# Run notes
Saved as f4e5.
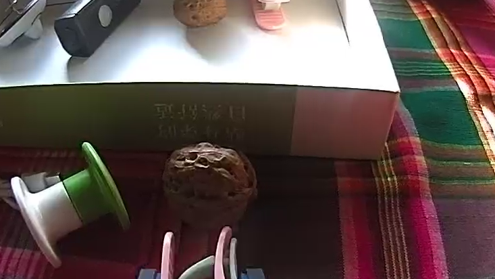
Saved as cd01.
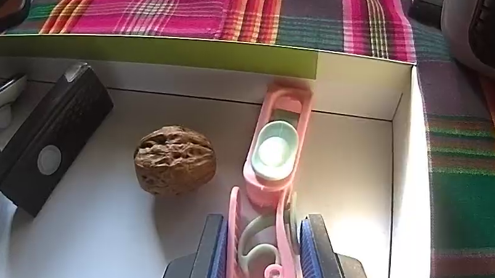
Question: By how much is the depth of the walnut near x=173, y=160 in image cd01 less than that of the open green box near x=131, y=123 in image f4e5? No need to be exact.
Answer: 3cm

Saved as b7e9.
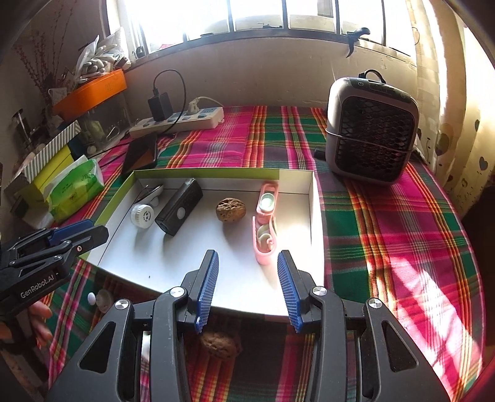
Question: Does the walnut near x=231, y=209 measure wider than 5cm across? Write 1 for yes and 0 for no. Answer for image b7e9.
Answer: 0

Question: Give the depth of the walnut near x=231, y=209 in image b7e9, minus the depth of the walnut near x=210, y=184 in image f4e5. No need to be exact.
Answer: 5cm

